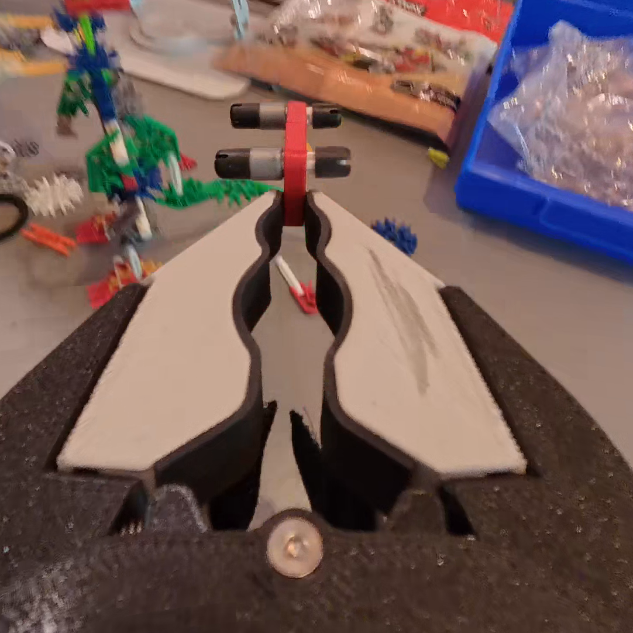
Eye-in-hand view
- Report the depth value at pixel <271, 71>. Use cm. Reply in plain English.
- The distance between the lens and pixel <271, 71> is 43.4 cm.
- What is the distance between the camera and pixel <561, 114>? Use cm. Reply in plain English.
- The distance from the camera to pixel <561, 114> comes out to 37.6 cm.
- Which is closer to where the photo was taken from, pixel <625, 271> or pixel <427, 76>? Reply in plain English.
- For pixel <625, 271> versus pixel <427, 76>, closer to the camera is pixel <625, 271>.
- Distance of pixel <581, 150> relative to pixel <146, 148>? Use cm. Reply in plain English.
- A string stretched from pixel <146, 148> to pixel <581, 150> would measure 32.4 cm.
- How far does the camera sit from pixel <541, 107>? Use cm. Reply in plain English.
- The distance between the lens and pixel <541, 107> is 36.5 cm.
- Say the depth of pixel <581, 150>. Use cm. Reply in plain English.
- In this image, the depth of pixel <581, 150> is roughly 36.0 cm.
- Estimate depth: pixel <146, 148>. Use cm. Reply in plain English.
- The distance from the camera to pixel <146, 148> comes out to 24.7 cm.
